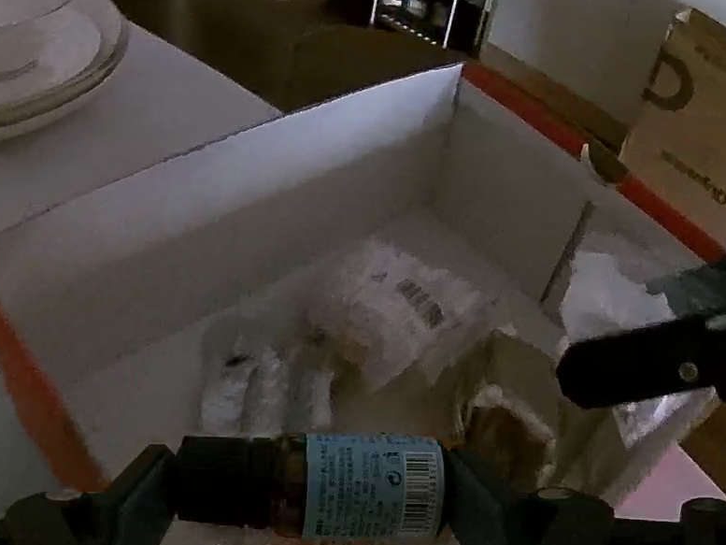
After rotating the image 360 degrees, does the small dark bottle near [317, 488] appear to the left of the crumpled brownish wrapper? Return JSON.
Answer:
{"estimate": "yes"}
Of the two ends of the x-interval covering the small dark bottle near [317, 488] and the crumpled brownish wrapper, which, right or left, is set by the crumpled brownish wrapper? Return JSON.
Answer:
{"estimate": "right"}
